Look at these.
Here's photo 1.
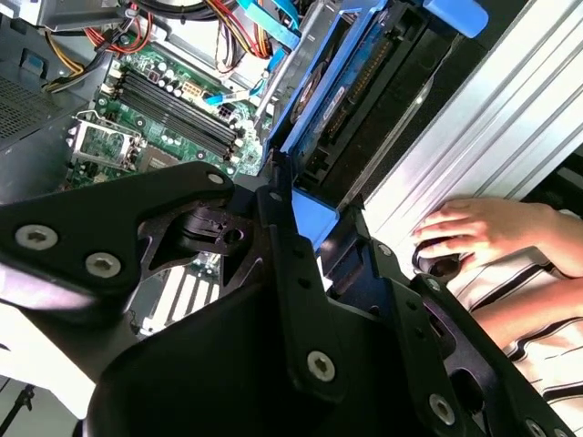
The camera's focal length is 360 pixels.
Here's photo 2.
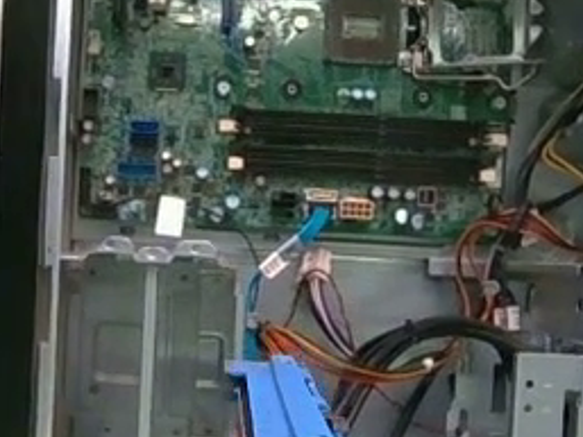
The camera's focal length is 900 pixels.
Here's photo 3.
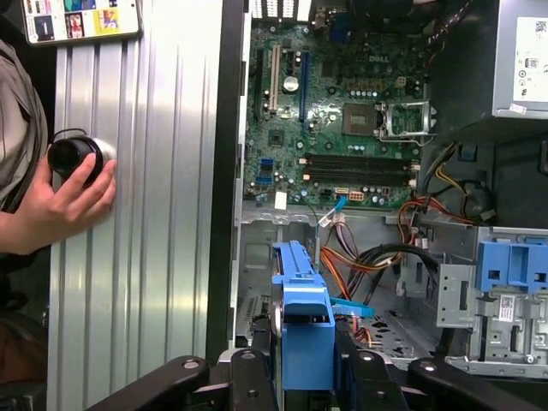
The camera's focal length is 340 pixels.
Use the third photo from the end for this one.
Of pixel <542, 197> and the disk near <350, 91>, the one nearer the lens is the disk near <350, 91>.
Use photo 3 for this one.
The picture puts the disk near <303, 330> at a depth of 5.2 inches.
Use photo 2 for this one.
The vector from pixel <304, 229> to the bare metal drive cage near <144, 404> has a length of 5.4 inches.
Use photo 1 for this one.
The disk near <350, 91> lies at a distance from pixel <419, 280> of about 2.8 inches.
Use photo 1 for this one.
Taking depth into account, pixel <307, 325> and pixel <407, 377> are 0.9 inches apart.
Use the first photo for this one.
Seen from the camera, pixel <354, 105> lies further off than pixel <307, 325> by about 2.4 inches.
